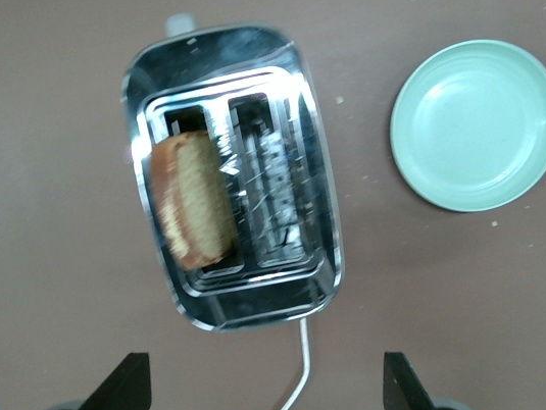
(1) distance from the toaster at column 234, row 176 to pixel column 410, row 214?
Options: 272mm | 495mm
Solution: 272mm
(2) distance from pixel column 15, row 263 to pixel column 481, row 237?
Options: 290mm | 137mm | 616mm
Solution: 616mm
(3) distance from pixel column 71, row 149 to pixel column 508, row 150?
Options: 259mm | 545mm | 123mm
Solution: 545mm
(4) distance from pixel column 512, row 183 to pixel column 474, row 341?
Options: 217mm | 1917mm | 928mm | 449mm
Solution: 217mm
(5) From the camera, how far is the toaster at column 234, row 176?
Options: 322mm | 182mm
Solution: 322mm
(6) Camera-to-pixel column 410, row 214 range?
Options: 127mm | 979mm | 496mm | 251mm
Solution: 496mm
